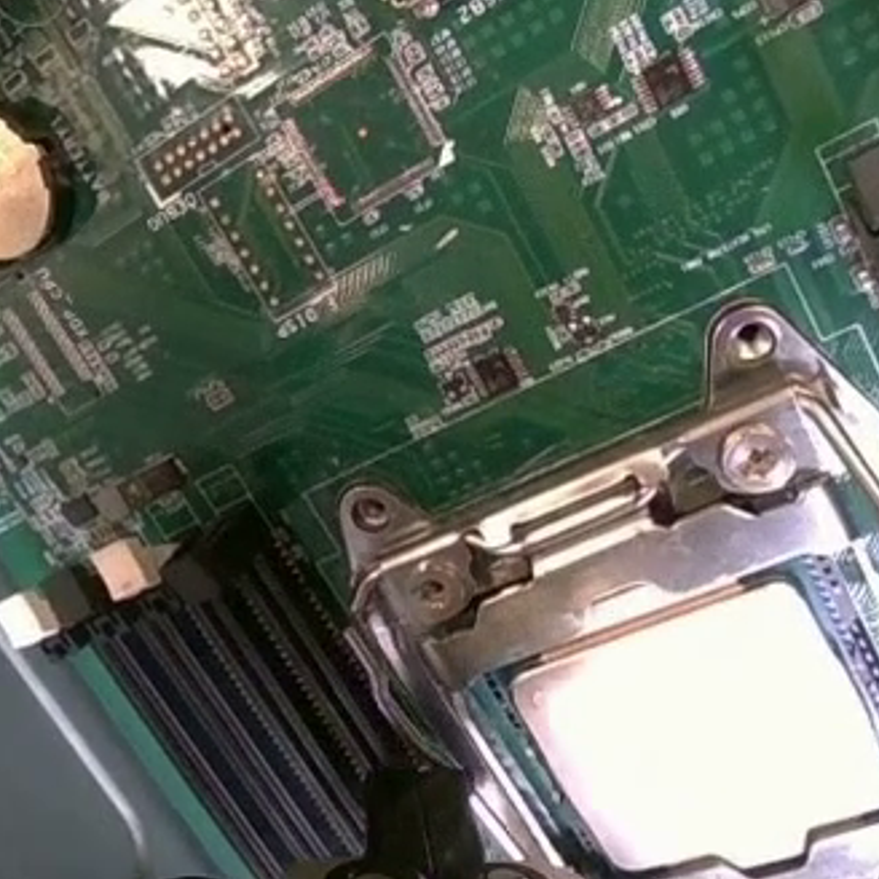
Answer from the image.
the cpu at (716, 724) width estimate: 4.2 centimeters
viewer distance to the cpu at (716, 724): 14.5 centimeters
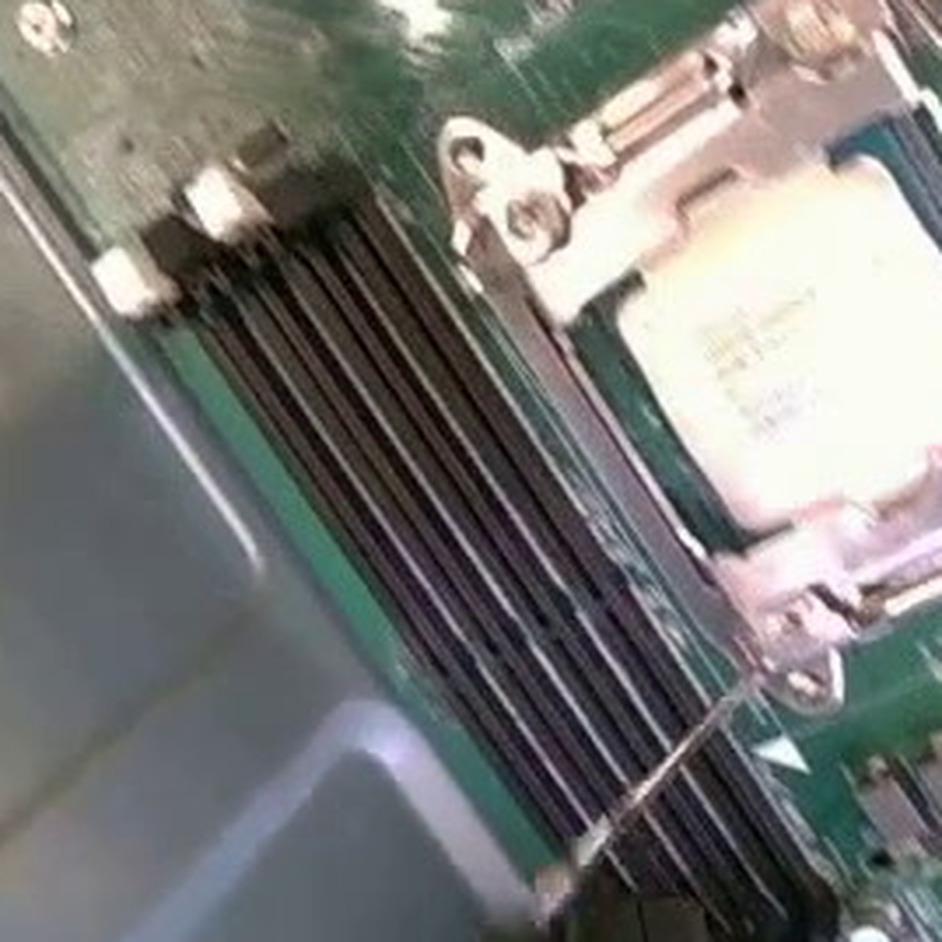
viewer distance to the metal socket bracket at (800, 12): 17.4 centimeters
